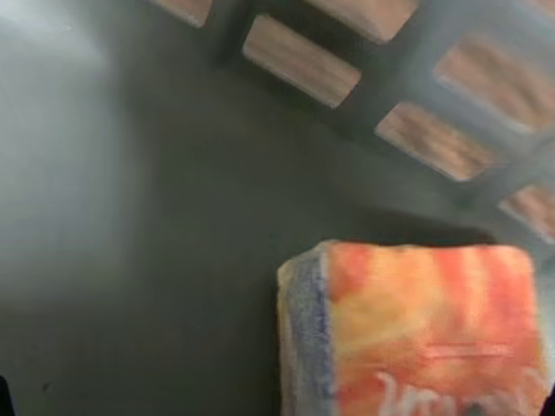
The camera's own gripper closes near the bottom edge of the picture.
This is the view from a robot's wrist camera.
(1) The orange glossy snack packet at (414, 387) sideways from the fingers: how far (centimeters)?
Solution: 2.7 centimeters right.
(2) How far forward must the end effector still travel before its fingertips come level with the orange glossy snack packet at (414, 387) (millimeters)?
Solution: 5 millimeters.
